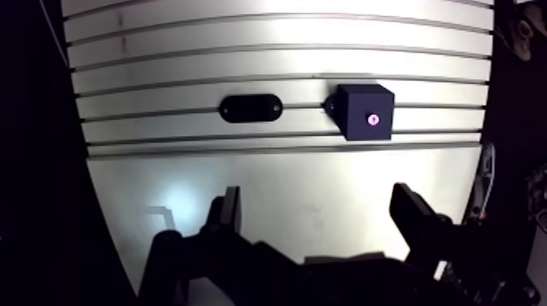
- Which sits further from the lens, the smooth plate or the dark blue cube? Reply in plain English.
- The smooth plate is further away.
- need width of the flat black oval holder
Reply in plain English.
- About 1.8 inches.
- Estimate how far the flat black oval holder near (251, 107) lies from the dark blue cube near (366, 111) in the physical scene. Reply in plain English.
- About 7.1 inches, straight-line.
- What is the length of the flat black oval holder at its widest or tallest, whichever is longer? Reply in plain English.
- Around 4.2 inches, longest side.
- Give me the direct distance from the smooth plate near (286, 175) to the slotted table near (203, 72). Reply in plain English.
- It comes to 9.1 inches.
